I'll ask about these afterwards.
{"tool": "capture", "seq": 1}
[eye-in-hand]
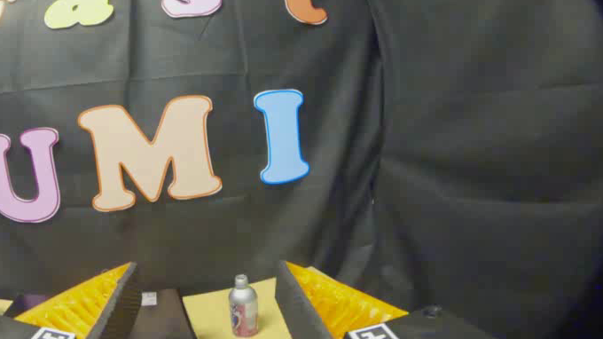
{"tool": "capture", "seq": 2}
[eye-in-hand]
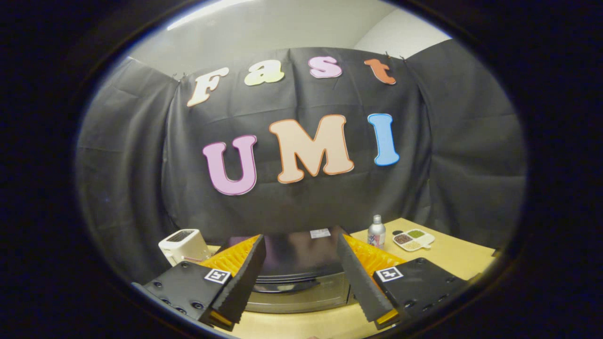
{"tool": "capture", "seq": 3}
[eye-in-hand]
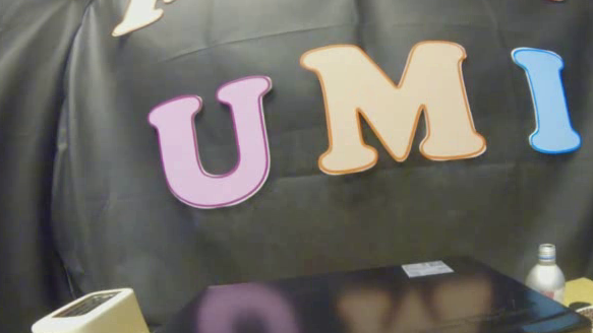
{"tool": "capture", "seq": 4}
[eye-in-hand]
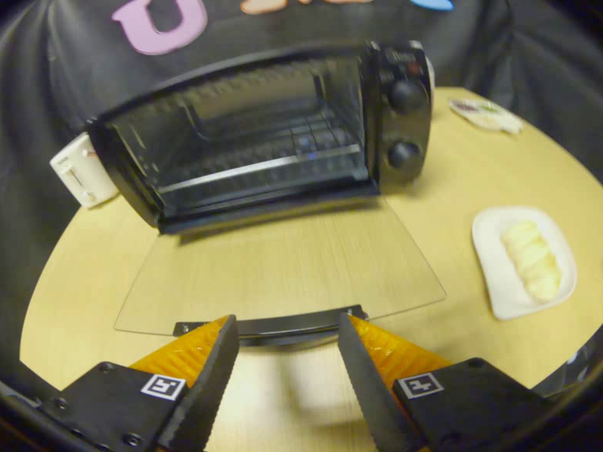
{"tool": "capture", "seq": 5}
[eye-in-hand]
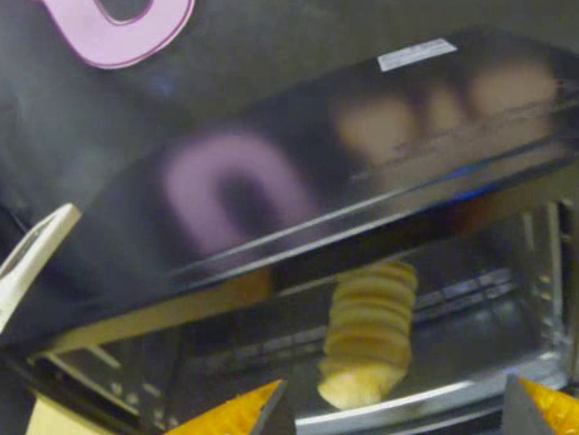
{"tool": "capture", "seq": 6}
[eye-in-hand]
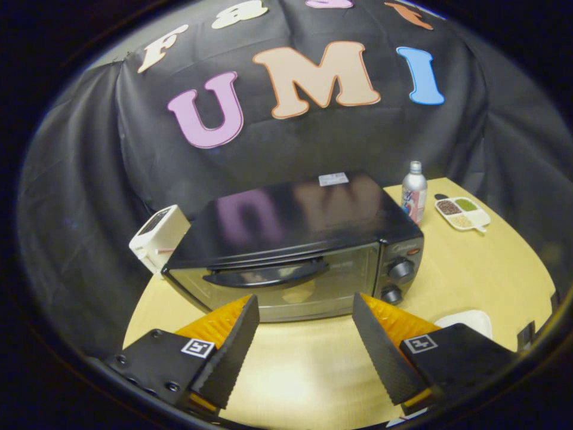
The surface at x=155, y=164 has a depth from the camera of 70cm.
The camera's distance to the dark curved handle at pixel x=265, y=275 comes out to 19cm.
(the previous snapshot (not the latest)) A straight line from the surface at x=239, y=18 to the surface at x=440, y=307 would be 53cm long.
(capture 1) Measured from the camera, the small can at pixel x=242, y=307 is 54cm away.
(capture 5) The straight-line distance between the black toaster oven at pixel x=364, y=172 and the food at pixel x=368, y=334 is 11cm.
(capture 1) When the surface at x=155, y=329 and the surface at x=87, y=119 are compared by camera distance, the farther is the surface at x=87, y=119.
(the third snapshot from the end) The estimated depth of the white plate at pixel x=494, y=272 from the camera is 19cm.
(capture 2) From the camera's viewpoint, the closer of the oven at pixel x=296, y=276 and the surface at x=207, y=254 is the oven at pixel x=296, y=276.
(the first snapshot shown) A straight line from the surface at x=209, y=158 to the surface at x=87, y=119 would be 36cm long.
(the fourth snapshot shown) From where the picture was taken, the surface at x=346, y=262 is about 25cm away.
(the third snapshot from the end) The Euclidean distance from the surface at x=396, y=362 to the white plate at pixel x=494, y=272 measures 19cm.
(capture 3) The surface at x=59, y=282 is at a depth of 72cm.
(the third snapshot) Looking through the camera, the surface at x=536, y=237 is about 61cm away.
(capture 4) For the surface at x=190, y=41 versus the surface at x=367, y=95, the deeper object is the surface at x=190, y=41.
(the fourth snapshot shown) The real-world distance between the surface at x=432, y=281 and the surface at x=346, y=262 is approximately 9cm.
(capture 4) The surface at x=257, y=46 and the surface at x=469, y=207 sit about 68cm from each other.
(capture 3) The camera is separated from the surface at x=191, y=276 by 74cm.
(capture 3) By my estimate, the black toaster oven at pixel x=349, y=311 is 23cm from the camera.
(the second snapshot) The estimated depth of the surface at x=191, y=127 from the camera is 67cm.
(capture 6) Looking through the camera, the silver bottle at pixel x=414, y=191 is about 37cm away.
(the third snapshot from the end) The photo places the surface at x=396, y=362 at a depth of 9cm.
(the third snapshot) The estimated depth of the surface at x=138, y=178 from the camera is 77cm.
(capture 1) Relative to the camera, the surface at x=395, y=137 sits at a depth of 104cm.
